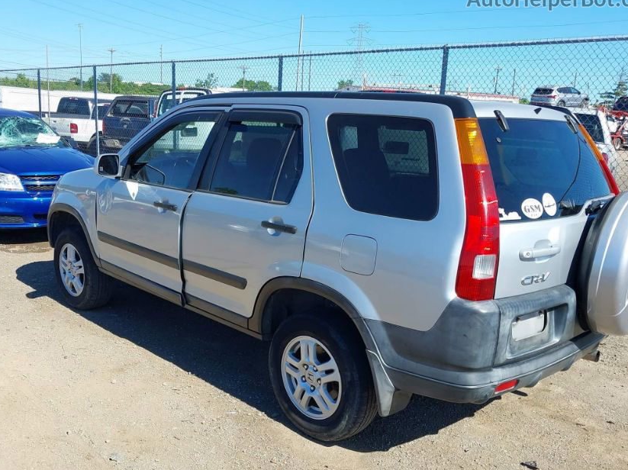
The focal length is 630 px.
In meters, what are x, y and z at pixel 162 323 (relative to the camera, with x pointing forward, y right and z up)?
(5.44, -1.31, -0.76)

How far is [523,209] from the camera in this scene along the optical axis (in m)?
3.14

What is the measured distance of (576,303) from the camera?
339 cm

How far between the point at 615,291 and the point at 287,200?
1.81 m

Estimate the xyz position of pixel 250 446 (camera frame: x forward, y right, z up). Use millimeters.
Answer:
(3546, -358, -1195)

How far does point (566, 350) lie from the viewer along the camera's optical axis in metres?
3.40

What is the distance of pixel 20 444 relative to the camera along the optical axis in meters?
3.45

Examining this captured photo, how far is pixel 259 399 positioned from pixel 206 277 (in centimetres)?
87

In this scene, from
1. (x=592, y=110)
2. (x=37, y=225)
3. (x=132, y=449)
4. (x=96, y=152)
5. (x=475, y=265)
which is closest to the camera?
(x=475, y=265)

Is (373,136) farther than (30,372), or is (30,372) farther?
(30,372)

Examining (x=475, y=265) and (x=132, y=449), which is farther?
(x=132, y=449)

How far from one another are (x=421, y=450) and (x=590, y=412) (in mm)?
1276

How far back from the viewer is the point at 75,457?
3.36 meters

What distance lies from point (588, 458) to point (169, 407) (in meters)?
2.49

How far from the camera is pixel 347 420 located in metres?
3.41

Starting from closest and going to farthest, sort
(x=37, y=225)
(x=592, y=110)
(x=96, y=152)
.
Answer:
1. (x=37, y=225)
2. (x=592, y=110)
3. (x=96, y=152)

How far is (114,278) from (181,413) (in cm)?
204

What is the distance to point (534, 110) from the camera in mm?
3611

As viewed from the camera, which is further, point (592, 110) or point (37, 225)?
point (592, 110)

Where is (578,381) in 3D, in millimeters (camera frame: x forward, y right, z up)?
(4579, 1896, -1051)

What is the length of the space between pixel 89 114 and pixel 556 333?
1891 cm

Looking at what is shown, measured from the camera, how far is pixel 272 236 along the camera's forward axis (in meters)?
3.65

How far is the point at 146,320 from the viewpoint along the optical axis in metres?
5.46
